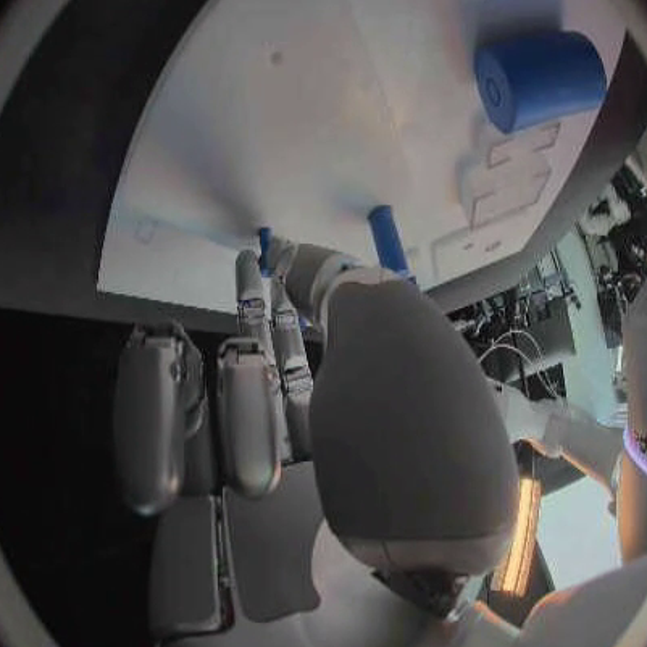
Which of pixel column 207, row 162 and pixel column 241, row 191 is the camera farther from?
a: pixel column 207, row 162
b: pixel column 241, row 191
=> b
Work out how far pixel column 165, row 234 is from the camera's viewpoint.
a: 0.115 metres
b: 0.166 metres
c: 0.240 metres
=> a
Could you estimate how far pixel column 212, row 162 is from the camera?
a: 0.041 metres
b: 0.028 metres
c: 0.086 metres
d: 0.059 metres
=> c
